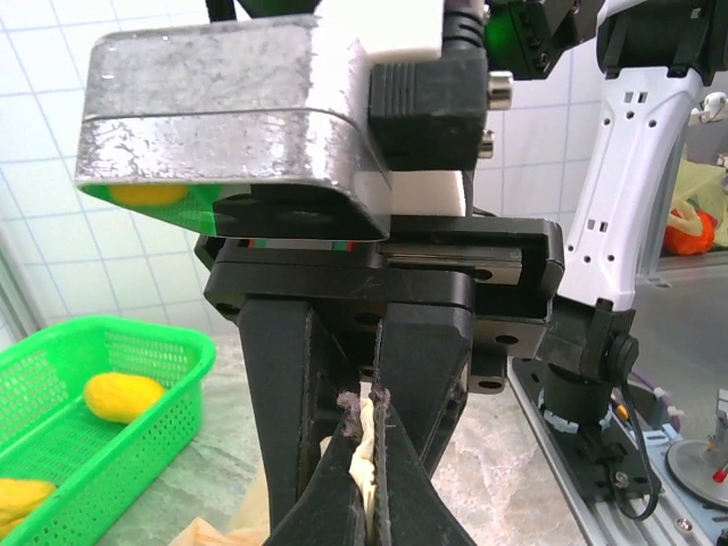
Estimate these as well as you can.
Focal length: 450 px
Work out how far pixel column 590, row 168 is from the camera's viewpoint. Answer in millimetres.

Somewhere near 384 mm.

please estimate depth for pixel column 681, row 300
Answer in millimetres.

Somewhere near 651 mm.

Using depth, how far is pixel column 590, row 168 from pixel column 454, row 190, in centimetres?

Straight line: 33.3 cm.

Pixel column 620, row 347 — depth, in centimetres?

I'd say 37.9 cm.

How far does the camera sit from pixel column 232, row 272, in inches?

4.7 in from the camera.

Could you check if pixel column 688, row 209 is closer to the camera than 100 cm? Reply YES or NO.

YES.

